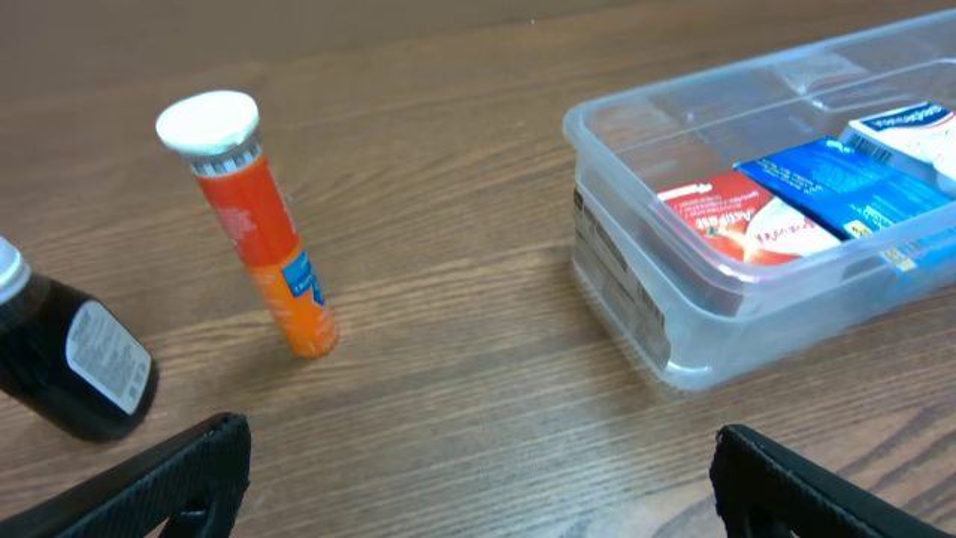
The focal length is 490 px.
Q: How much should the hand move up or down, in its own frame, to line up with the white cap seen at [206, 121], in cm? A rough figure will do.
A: 4 up
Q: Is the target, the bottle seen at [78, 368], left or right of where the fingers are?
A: left
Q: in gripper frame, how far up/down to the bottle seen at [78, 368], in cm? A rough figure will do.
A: 6 down
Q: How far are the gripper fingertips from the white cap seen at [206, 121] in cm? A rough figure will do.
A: 15
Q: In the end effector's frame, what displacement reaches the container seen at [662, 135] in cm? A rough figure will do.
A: 10 right / 2 up / 21 forward
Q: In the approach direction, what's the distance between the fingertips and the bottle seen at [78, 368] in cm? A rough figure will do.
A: 9
